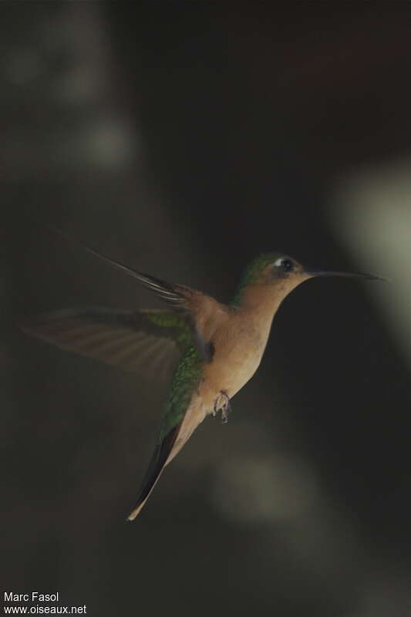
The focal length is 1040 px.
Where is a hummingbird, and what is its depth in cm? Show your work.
Position in the image: (183, 344)
Endpoints: (26, 332), (375, 276)
Size in the image = √((375 − 26)² + (332 − 276)²) = 353 px
Real size ≈ 12.0 cm
Depth = focal length × real size / size in the image = 1040 × 12.0 / 353 = 35.4 cm
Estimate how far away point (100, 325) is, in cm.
34.4
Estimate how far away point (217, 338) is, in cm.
35.5
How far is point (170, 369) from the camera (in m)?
0.377
